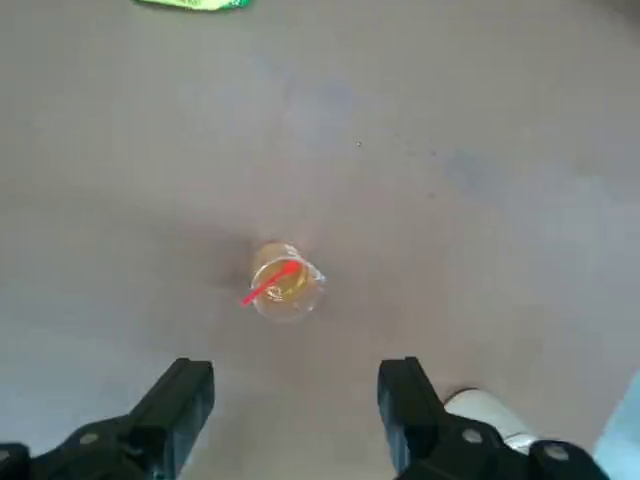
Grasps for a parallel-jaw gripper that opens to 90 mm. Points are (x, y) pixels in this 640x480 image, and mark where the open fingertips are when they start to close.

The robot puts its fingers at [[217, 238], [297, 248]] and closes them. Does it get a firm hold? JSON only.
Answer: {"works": false, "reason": "finger_hits_object"}

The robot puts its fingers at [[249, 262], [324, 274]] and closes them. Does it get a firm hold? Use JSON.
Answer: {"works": true}

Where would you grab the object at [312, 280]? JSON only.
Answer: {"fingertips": [[247, 271], [323, 270]]}

